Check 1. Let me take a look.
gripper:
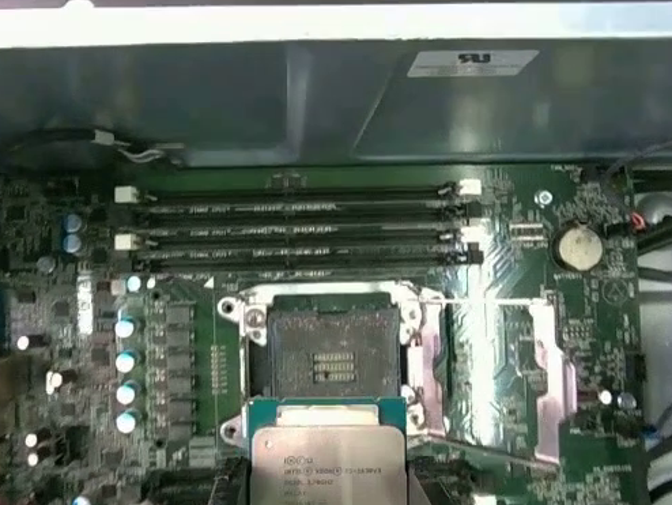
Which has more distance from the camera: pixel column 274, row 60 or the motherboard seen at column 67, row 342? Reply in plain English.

Between the motherboard seen at column 67, row 342 and pixel column 274, row 60, the greater distance from the camera belongs to the motherboard seen at column 67, row 342.

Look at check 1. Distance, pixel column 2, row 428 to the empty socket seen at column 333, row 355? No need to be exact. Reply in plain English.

As the crow flies, pixel column 2, row 428 to the empty socket seen at column 333, row 355 is 15cm.

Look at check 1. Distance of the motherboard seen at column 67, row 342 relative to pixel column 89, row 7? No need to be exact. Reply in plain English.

A string stretched from pixel column 89, row 7 to the motherboard seen at column 67, row 342 would measure 18cm.

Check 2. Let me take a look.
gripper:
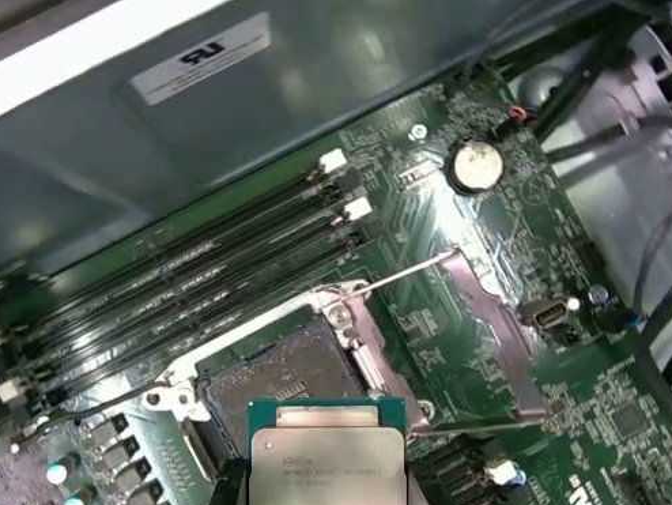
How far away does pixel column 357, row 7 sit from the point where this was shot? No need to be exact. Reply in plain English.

Pixel column 357, row 7 has a depth from the camera of 13cm.

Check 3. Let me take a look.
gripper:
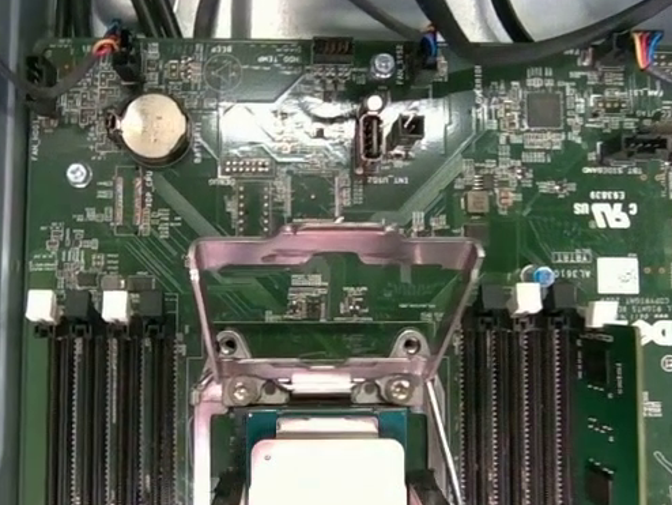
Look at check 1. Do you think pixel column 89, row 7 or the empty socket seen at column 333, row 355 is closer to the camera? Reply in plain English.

Comparing pixel column 89, row 7 with the empty socket seen at column 333, row 355, the nearer to the camera is pixel column 89, row 7.

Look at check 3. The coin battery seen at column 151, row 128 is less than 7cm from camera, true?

no

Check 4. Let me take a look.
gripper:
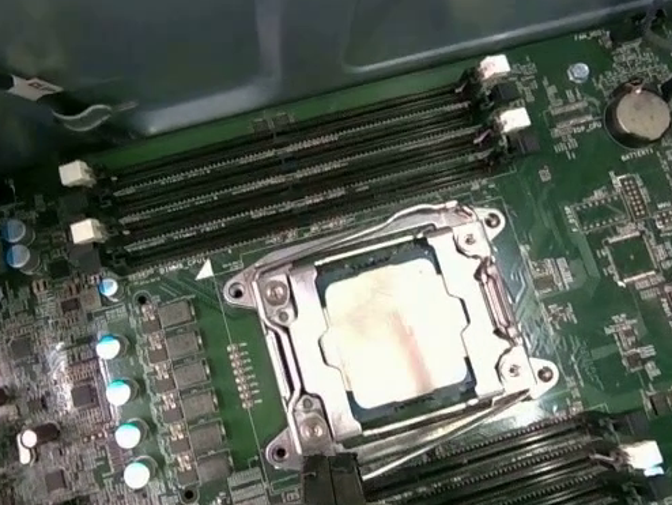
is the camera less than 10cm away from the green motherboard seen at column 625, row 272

no

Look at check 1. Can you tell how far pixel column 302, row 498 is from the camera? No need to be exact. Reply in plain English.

The z-distance from the camera to pixel column 302, row 498 is 14cm.

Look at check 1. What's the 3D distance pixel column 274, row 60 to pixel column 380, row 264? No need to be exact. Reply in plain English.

The distance of pixel column 274, row 60 from pixel column 380, row 264 is about 13cm.

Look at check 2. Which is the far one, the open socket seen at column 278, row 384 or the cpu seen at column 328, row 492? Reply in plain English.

Of the open socket seen at column 278, row 384 and the cpu seen at column 328, row 492, the more distant from the viewpoint is the open socket.

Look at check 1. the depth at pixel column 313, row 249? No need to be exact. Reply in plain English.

Pixel column 313, row 249 appears at a camera distance of 24cm.

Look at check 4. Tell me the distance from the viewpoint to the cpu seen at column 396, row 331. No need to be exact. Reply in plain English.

The cpu seen at column 396, row 331 is at a depth of 18cm.

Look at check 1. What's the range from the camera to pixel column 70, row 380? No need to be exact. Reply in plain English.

Pixel column 70, row 380 lies at roughly 23cm from the camera.

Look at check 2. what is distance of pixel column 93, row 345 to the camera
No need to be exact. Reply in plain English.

The depth of pixel column 93, row 345 is 21cm.

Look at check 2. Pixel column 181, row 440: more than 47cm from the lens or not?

no

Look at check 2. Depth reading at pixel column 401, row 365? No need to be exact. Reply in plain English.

As far as I can tell, pixel column 401, row 365 is 22cm from the camera.

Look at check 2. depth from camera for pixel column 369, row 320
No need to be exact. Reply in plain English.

Relative to the camera, pixel column 369, row 320 sits at a depth of 21cm.

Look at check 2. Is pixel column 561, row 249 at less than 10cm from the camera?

no

